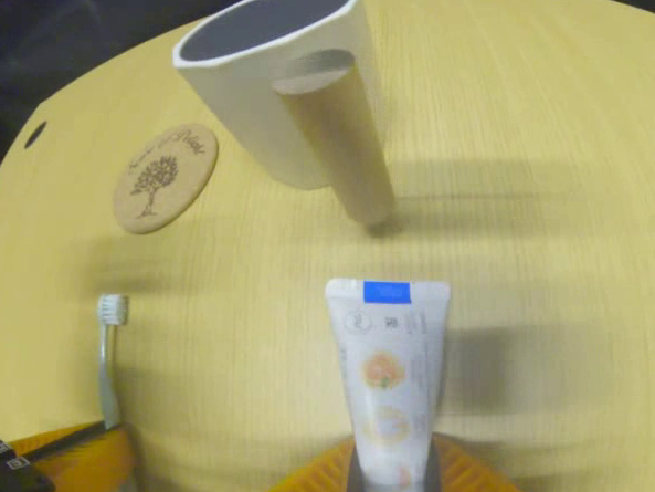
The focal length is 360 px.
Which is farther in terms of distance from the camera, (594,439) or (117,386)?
(117,386)

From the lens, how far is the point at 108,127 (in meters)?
0.291

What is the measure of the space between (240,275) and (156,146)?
0.150 metres

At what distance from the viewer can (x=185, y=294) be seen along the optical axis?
0.183 metres

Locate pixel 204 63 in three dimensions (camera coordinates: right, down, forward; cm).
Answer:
(-4.2, -7.1, 10.3)

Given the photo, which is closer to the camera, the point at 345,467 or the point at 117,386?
the point at 345,467

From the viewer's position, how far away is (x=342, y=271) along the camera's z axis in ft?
0.539

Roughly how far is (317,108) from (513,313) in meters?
0.117

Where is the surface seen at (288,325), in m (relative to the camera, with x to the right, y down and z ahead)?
(-0.018, 0.040, 0.160)

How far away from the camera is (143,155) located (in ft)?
0.803

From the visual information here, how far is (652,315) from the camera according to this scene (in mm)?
115

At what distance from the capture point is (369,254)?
164mm

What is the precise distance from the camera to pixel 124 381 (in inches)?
6.82

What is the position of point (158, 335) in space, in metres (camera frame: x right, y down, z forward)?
(-0.094, 0.050, 0.178)

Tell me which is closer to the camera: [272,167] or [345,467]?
[345,467]

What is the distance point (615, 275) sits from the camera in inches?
5.04

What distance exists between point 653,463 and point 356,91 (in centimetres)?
20.3

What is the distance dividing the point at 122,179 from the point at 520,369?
28.7 centimetres

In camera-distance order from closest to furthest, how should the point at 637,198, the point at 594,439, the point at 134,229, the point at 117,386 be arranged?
1. the point at 594,439
2. the point at 637,198
3. the point at 117,386
4. the point at 134,229

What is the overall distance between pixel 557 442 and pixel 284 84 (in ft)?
0.562

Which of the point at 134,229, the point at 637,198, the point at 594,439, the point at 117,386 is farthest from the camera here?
the point at 134,229

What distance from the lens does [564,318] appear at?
12.7 centimetres

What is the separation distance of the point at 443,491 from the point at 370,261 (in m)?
0.111
